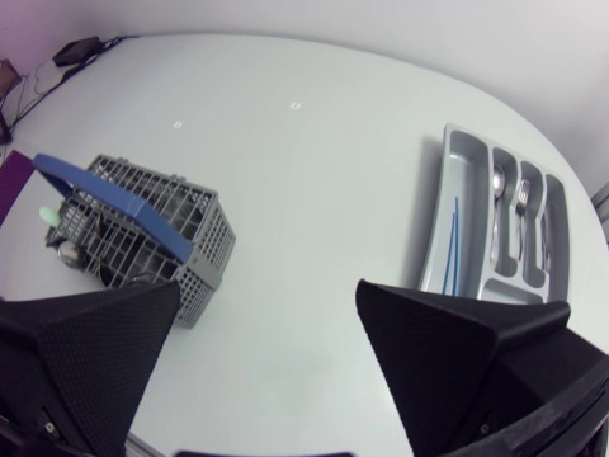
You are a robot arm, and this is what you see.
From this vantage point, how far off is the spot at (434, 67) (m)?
0.586
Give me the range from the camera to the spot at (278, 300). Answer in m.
0.364
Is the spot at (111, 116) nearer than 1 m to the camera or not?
Yes
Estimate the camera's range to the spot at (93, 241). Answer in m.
0.270
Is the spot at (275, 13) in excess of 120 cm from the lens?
No
